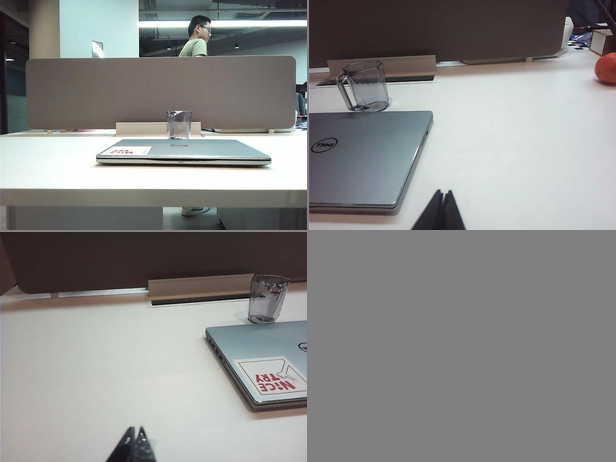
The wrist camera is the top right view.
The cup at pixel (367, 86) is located 17.0 inches from the end effector's fingertips.
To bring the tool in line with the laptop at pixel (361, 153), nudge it left.
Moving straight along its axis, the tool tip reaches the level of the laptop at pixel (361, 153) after 7.7 inches.
